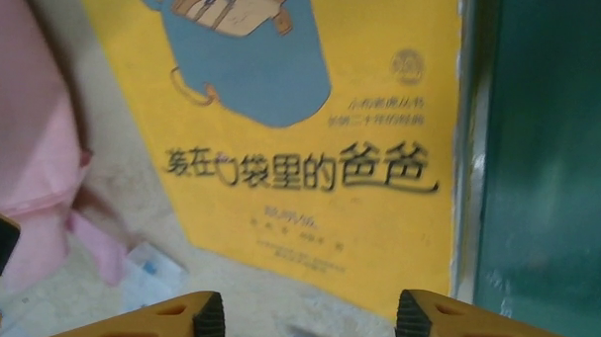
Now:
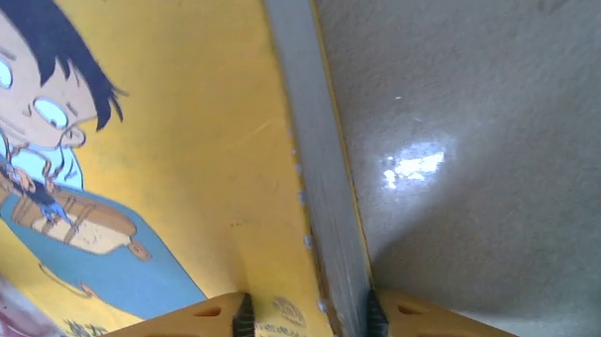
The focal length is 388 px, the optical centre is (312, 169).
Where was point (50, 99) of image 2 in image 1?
out of view
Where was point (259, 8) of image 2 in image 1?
out of view
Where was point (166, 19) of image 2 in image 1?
out of view
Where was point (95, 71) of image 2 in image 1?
out of view
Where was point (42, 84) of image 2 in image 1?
out of view
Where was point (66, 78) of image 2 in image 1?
out of view
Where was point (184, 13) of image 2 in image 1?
out of view
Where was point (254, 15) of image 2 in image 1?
out of view
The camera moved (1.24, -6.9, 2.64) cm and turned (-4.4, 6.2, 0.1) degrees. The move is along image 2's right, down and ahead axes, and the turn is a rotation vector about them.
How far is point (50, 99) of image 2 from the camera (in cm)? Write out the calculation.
Same point in image 1: out of view, so can't triangulate
Depth by eye ≈ 7.9 cm
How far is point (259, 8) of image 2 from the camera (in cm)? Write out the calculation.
Same point in image 1: out of view, so can't triangulate
Depth by eye ≈ 5.0 cm
